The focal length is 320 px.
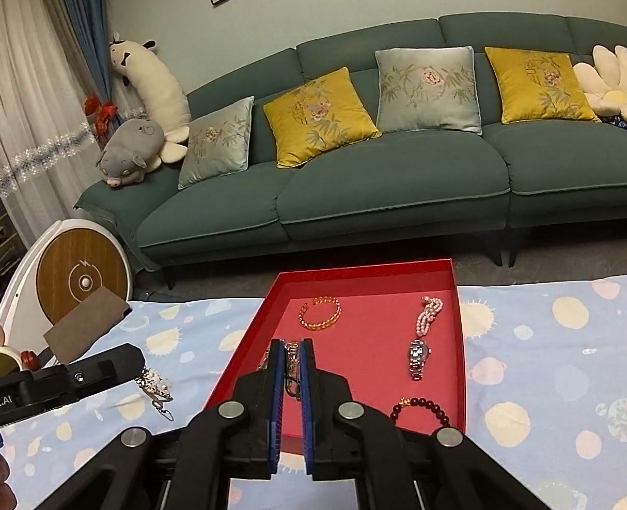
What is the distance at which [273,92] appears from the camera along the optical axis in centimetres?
140.8

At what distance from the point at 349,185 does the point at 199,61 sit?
4.466ft

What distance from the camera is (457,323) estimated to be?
30.4cm

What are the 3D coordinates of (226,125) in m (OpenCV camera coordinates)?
(-0.384, -0.593, 1.324)

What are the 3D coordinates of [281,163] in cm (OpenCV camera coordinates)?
(-12.1, -35.7, 120.2)

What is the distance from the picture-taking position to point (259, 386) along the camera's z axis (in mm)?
88

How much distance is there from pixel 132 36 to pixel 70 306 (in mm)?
1765

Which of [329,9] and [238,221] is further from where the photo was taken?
[329,9]

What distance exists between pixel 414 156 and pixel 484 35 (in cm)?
81.8

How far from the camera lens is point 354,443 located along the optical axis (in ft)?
0.23

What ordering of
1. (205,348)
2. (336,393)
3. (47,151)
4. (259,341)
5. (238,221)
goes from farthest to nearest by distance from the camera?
(47,151)
(238,221)
(205,348)
(259,341)
(336,393)

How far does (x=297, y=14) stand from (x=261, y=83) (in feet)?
1.42

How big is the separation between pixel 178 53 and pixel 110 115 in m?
0.56

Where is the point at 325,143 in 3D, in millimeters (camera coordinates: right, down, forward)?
(50, -421, 1152)

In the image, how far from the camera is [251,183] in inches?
44.19

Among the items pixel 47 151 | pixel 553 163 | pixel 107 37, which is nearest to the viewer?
pixel 553 163

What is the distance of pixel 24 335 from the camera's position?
0.73 meters

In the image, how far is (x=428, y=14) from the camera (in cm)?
111.5

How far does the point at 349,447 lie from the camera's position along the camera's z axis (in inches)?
2.64

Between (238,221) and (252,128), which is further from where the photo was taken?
(252,128)

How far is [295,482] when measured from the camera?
23.0 cm

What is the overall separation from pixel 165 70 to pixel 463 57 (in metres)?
1.64

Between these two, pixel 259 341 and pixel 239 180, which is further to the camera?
pixel 239 180
